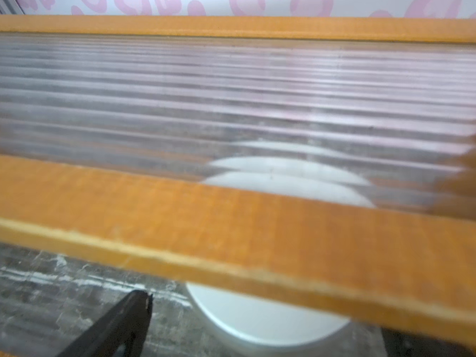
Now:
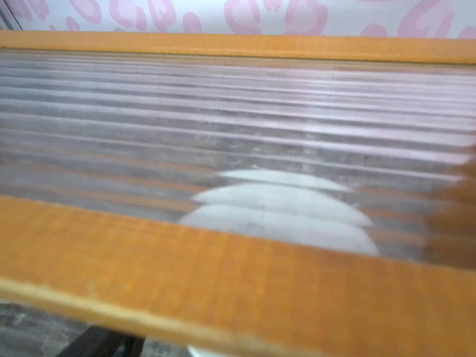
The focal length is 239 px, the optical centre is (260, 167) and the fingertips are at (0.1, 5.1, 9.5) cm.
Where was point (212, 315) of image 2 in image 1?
[227, 253]
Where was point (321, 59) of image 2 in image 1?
[327, 39]
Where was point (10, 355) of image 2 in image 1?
[27, 327]
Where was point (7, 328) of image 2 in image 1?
[24, 304]
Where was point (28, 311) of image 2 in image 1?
[42, 288]
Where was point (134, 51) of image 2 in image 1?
[142, 33]
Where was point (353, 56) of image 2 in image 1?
[358, 37]
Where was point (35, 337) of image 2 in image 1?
[50, 312]
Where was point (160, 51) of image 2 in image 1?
[168, 34]
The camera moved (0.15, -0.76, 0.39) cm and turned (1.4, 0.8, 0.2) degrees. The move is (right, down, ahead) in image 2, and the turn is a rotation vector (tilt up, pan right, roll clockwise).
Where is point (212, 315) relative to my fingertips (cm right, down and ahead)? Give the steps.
In image 1: (227, 253)
Lens distortion: small
Corrected for the turn = (227, 253) rotated by (-1.4, -0.8, -0.2) degrees = (224, 260)
Disparity in y = 260 - 315 = -55 px
Pixels from centre = 260 - 167 = 93 px
Depth = (focal length × move down - pixels from centre × move ahead) / disparity = (239 × (-0.76) - 93 × 0.39) / (-55) = (-181.64 - 36.27) / (-55) = -217.91 / (-55) = 4.0 cm
Right of the camera ≈ -0.8 cm
Down from the camera ≈ 2.3 cm
Offset = (right, down, depth) - fingertips = (-0.8, 2.3, 4.0) - (0.1, 5.1, 9.5) = (-0.9, -2.8, -5.5) cm
Would closing now pinch that exact spot? no
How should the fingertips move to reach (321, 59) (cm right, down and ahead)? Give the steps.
In image 1: (327, 39)
Lens distortion: small, but non-square pixels can throw off triangulation
Estimated depth ≈ 14.1 cm
Right of the camera ≈ 3.6 cm
Down from the camera ≈ -6.0 cm
Offset = (right, down, depth) - fingertips = (3.6, -6.0, 14.1) - (0.1, 5.1, 9.5) = (3.5, -11.1, 4.6) cm
Would closing now pinch that exact spot? no
